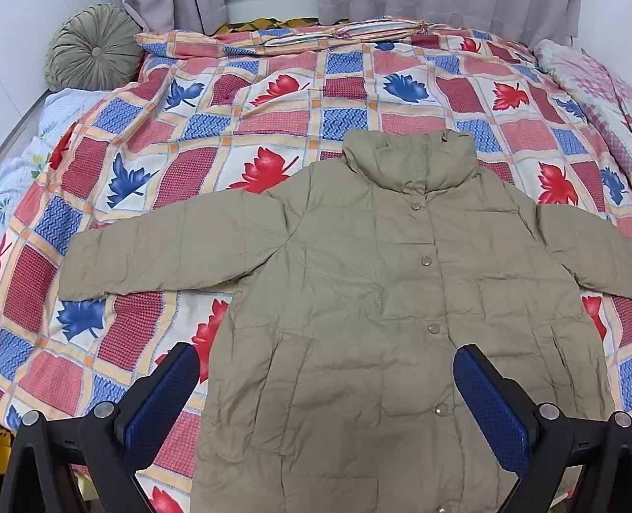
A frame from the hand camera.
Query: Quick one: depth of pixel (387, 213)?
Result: About 0.466m
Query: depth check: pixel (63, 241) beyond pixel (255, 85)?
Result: No
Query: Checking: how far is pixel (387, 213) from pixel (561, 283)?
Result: About 0.309m
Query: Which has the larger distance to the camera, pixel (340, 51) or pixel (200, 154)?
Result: Pixel (340, 51)
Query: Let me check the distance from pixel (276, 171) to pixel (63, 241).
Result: About 0.465m
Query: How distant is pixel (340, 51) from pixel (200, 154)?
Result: About 0.483m
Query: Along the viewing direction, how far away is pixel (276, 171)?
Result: About 0.543m
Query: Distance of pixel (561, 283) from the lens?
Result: About 0.356m
